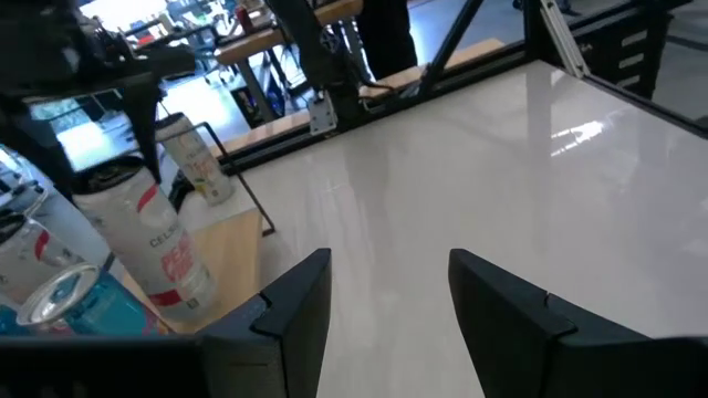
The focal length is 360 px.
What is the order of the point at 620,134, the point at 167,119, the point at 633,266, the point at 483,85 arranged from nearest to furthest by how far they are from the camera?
the point at 633,266 < the point at 620,134 < the point at 167,119 < the point at 483,85

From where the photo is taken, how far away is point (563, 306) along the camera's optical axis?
0.069m

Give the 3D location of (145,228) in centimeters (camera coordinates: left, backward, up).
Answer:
(17.3, -29.0, -2.0)

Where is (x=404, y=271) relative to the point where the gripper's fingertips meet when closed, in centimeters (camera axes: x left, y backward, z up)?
(-4.2, -29.1, -5.7)

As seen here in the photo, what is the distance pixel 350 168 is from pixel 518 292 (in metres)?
0.536

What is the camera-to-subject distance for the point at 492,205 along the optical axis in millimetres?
430

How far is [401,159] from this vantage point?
57.4cm

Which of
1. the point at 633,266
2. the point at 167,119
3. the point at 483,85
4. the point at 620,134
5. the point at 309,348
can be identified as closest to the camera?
the point at 309,348

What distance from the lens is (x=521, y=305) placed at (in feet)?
0.227

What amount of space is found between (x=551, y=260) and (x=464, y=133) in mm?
276

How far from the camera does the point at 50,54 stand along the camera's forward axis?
0.233 m

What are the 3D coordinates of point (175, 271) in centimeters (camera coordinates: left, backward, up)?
(16.4, -32.0, -6.1)

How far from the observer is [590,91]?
541mm

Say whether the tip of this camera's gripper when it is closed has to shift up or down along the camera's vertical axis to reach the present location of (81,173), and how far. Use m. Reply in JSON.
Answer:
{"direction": "up", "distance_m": 0.043}

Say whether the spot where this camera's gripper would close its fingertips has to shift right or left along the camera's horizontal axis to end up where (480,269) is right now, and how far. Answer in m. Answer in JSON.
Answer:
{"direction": "right", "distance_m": 0.021}

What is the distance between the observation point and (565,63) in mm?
584

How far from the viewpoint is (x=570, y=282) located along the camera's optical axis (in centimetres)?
32.8

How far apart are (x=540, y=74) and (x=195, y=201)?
675 millimetres

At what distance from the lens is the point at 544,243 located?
36.7 centimetres

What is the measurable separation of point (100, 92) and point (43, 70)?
0.032 m

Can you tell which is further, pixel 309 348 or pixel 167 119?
pixel 167 119

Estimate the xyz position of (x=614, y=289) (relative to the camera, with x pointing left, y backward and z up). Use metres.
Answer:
(-0.224, -0.309, -0.075)

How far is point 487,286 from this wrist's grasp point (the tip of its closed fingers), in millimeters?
35

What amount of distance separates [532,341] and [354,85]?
63.2 cm

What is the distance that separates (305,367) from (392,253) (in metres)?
0.357

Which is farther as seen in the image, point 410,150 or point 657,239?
point 410,150

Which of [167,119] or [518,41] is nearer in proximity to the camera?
[167,119]
